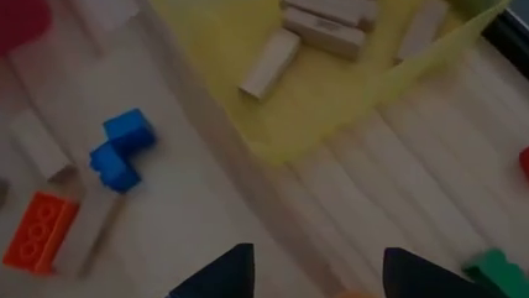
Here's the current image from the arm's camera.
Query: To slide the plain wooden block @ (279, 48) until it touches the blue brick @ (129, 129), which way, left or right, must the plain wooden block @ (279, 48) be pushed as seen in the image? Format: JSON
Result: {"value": "left"}
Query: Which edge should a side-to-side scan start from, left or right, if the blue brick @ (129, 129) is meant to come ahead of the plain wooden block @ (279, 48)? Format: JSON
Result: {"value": "left"}
